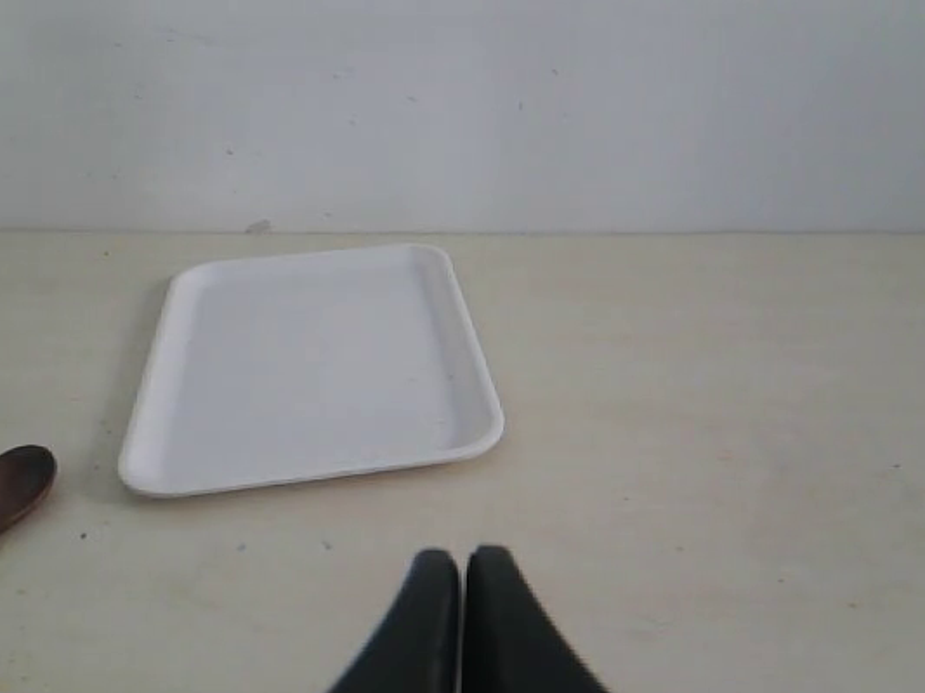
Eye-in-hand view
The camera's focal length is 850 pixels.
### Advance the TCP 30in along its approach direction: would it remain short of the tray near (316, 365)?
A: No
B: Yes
A

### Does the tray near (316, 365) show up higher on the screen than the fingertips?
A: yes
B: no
A

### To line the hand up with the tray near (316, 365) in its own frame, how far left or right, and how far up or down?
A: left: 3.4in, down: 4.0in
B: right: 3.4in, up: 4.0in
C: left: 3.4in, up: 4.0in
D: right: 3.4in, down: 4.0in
A

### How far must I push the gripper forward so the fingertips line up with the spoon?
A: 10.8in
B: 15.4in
A

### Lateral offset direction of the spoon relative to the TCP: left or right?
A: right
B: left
B

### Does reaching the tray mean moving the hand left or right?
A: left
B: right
A

